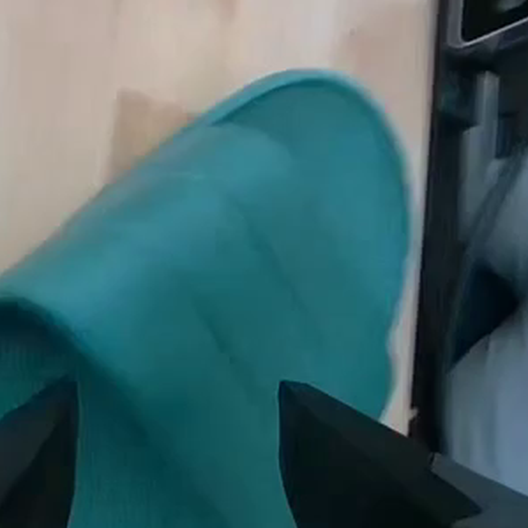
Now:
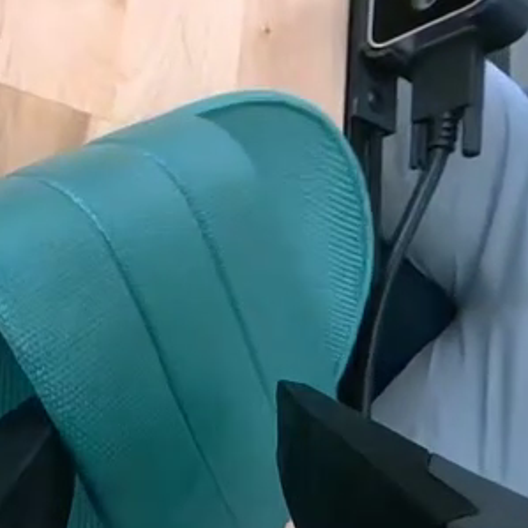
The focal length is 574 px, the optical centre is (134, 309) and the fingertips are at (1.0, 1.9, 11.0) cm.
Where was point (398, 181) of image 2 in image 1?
[481, 171]
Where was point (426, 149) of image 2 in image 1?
[511, 140]
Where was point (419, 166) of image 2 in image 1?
[503, 157]
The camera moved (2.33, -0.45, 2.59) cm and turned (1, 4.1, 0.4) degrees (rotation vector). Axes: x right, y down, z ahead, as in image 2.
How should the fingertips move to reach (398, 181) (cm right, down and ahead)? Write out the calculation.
Same point in image 1: (481, 171)
Lens distortion: small, but there's too little parallax to triangulate reliably
Depth by eye ≈ 21.8 cm
Right of the camera = (x - centre x) * depth / focal length = (398 - 134) * 21.8 / 574 = 10.0 cm
Down from the camera = (y - centre y) * depth / focal length = (181 - 309) * 21.8 / 574 = -4.9 cm
Offset = (right, down, depth) - fingertips = (10.0, -4.9, 21.8) - (1.0, 1.9, 11.0) = (9.0, -6.8, 10.8) cm
If I closed now, would that point be between the fingertips? no
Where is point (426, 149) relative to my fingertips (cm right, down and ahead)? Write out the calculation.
Same point in image 1: (511, 140)
Lens distortion: small
With the camera's turn undone = (511, 140) rotated by (-1, -4.1, -0.4) degrees = (452, 155)
Disparity in x = 452 - 426 = 26 px
Pixels from centre = 452 - 134 = 318 px
Depth = (focal length * move right - pixels from centre * move ahead) / disparity = (574 * 2.33 - 318 * 2.59) / 26 = (1337.42 - 823.62) / 26 = 513.8 / 26 = 19.8 cm
Right of the camera ≈ 10.2 cm
Down from the camera ≈ -5.6 cm
Offset = (right, down, depth) - fingertips = (10.2, -5.6, 19.8) - (1.0, 1.9, 11.0) = (9.2, -7.5, 8.8) cm
If I closed now, would that point be between the fingertips? no
